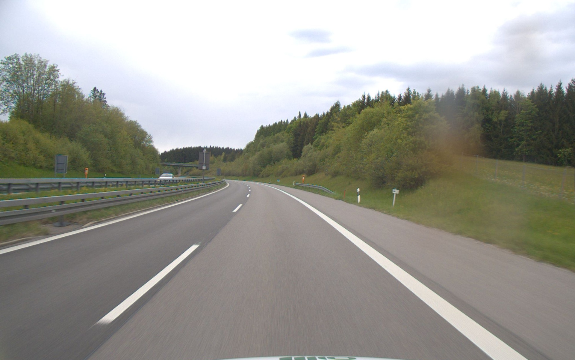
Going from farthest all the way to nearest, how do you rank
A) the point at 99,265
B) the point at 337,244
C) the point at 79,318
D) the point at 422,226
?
the point at 422,226 > the point at 337,244 > the point at 99,265 > the point at 79,318

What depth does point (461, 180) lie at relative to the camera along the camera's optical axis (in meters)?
33.6

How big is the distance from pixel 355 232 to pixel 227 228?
409cm

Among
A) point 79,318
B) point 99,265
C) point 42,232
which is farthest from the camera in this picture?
point 42,232

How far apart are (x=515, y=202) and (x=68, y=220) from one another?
1840 cm

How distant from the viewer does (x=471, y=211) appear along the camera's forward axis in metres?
21.0

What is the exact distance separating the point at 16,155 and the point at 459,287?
6971 cm

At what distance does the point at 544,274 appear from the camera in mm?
7961

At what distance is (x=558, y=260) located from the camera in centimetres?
907

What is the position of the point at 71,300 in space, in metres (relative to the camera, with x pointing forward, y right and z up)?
(6.13, -2.79, -1.49)

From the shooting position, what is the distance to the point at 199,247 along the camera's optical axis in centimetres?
1090

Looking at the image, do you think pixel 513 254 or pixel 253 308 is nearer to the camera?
pixel 253 308

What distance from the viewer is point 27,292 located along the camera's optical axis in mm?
6525

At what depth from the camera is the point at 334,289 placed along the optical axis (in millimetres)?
6735

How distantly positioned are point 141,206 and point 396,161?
22731 millimetres

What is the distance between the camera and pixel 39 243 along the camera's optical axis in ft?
37.9

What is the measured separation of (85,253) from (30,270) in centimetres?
201

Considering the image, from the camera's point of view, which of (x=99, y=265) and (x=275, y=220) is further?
(x=275, y=220)

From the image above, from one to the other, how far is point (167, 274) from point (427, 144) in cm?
3196

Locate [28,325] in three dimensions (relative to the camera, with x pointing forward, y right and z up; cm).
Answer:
(506, -276, -148)

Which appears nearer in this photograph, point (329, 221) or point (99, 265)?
point (99, 265)

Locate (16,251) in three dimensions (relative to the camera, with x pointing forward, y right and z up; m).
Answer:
(10.32, -5.89, -1.51)

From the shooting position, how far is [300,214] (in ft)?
68.4
